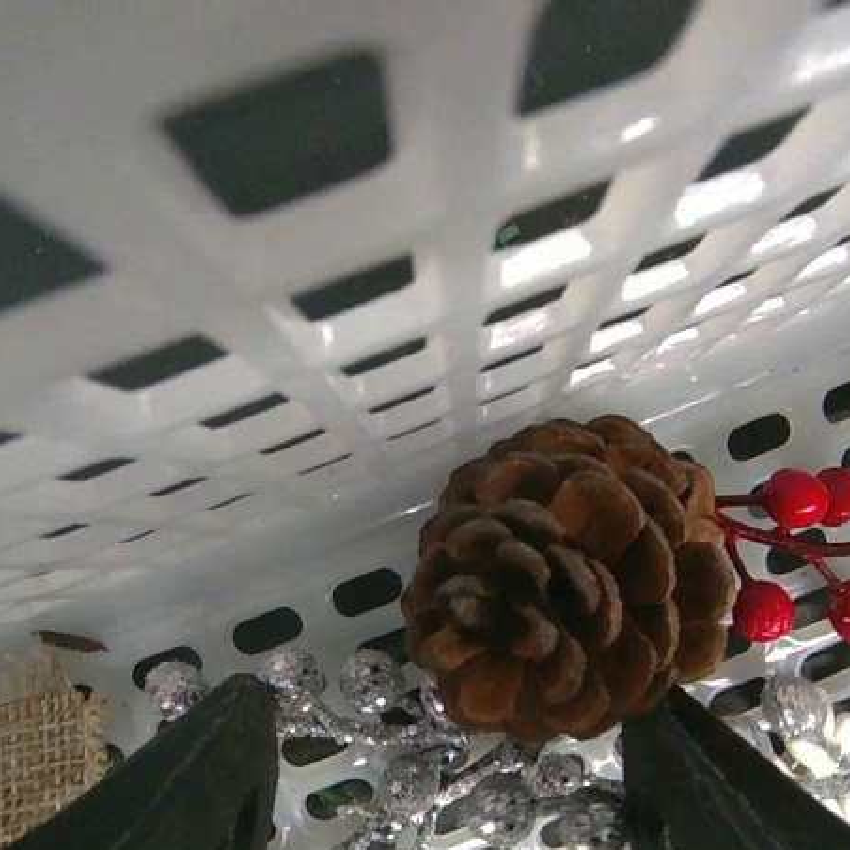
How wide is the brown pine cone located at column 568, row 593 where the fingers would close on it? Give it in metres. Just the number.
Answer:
0.036
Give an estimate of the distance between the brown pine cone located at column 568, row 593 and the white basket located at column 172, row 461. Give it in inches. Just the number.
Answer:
1.6
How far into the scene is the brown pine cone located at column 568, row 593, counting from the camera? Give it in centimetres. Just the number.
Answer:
7.4
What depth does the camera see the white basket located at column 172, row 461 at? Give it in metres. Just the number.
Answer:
0.054
